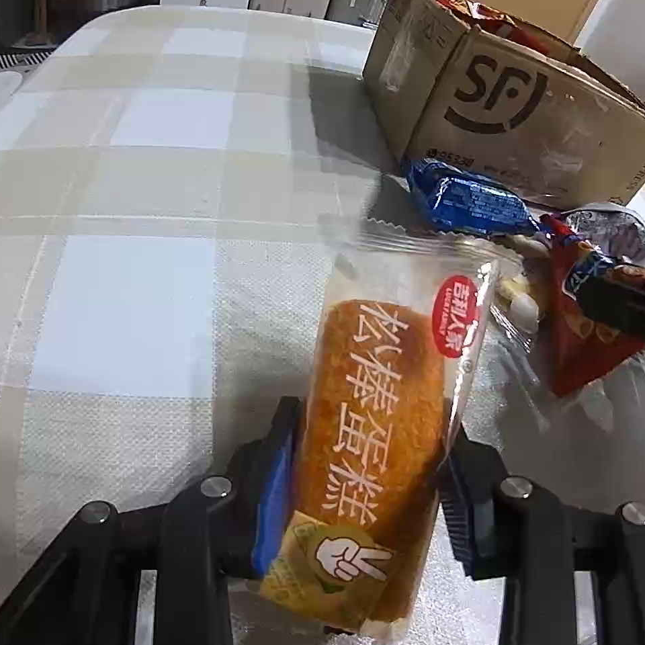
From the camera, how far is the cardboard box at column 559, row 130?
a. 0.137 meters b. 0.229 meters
b
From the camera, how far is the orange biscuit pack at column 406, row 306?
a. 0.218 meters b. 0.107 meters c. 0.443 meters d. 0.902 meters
b
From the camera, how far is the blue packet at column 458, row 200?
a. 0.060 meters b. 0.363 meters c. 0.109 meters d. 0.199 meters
d
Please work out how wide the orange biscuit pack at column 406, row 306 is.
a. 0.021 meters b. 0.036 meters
b
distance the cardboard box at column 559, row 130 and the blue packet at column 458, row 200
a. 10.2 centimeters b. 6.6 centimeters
a
